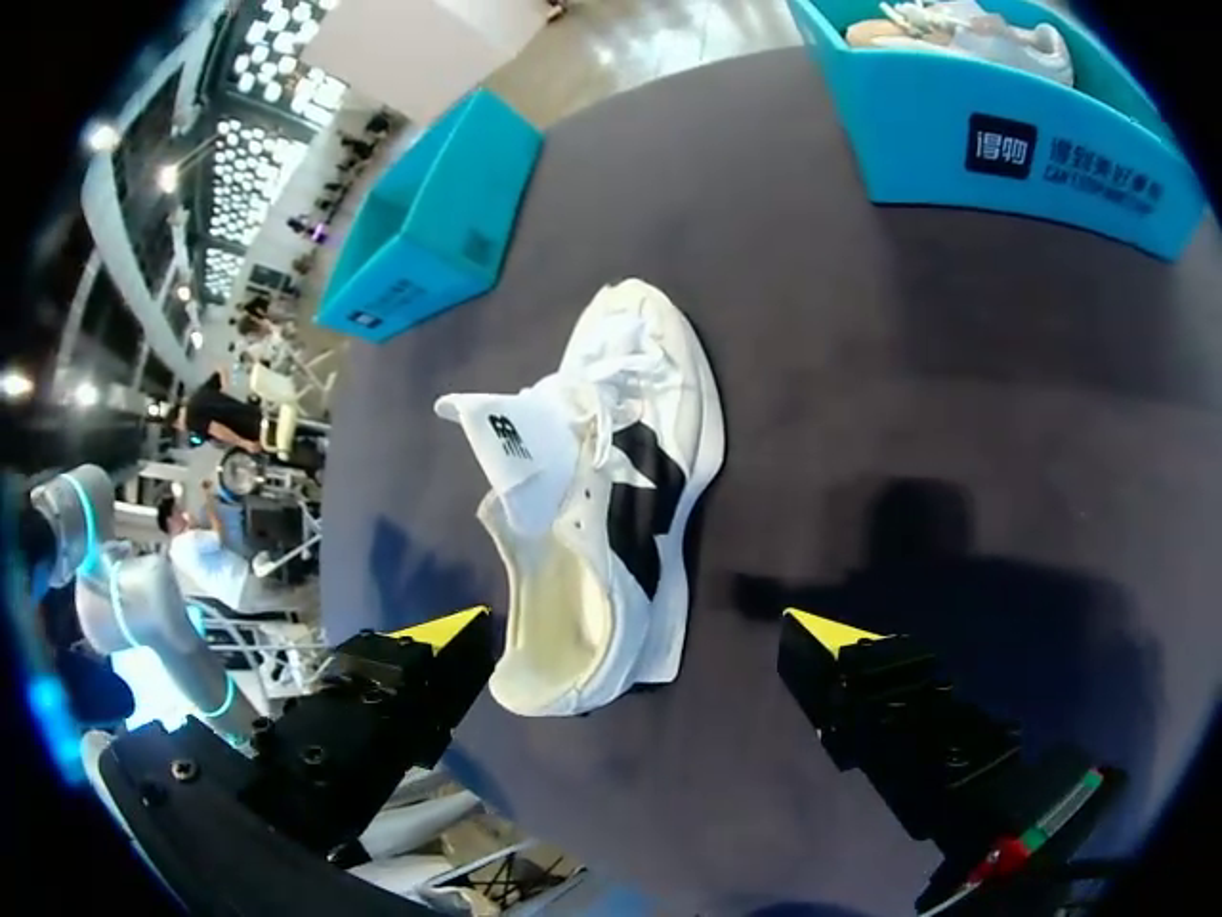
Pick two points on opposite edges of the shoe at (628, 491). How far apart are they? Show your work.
True size ≈ 14.4 cm
Edge pixels: (480, 520), (715, 475)
Size in pixels = sqrt((715 - 480)^2 + (520 - 475)^2) = 239 px
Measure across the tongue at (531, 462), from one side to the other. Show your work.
True size ≈ 5.9 cm
Edge pixels: (487, 394), (560, 507)
Size in pixels = sqrt((560 - 487)^2 + (507 - 394)^2) = 135 px
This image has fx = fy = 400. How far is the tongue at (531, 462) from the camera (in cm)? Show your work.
Distance = focal length * true size / size in pixels = 400 * 5.9 / 135 = 17.5 cm
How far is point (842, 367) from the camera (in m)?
0.23
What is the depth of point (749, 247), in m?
0.27
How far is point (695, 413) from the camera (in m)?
0.24
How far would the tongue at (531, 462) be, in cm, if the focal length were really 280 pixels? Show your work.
Distance = focal length * true size / size in pixels = 280 * 5.9 / 135 = 12.2 cm
